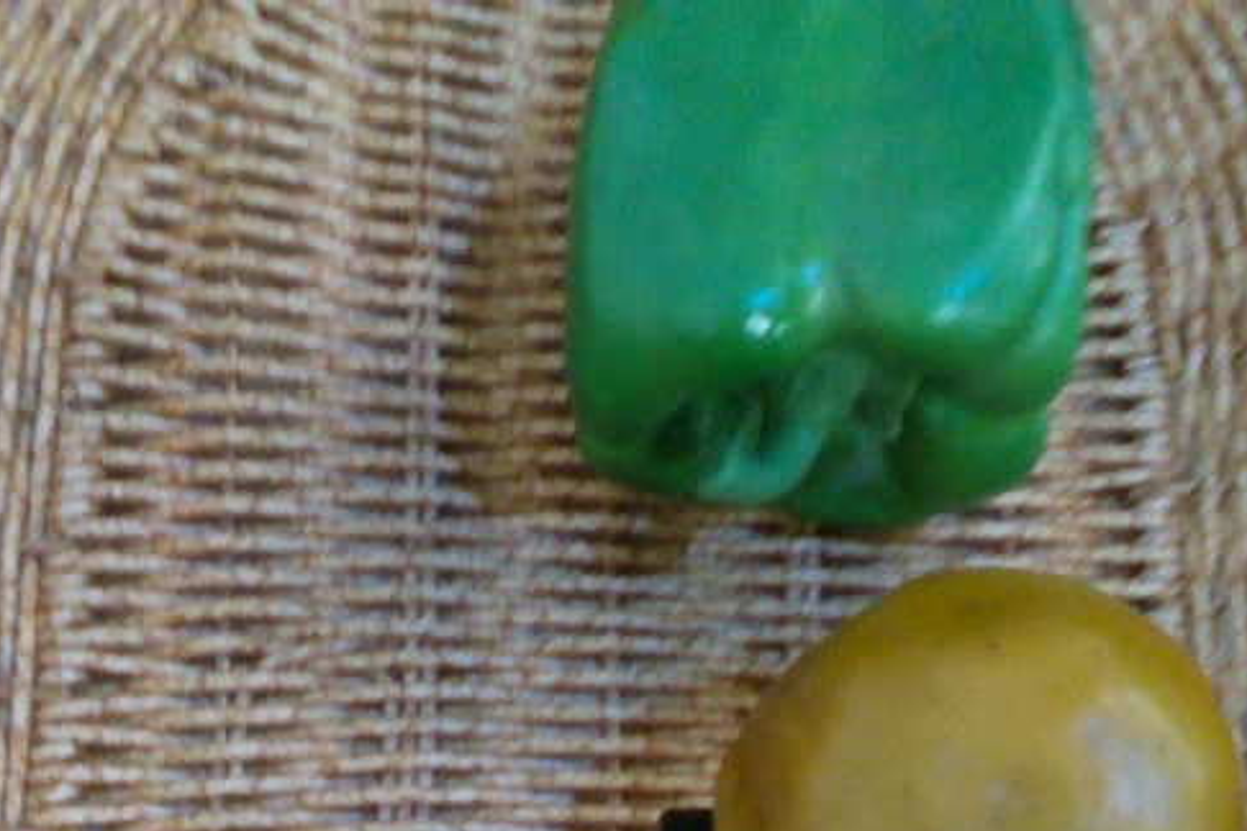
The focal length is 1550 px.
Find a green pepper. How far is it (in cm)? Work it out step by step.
Position in the image: (832, 193)
Edge pixels: (568, 264), (1086, 264)
Size in the image = 1086 − 568 = 518 px
True size ≈ 6.2 cm
Distance = focal length × true size / size in the image = 1550 × 6.2 / 518 = 18.6 cm
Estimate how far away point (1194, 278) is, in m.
0.255
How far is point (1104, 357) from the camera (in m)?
0.254
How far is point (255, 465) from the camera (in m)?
0.236
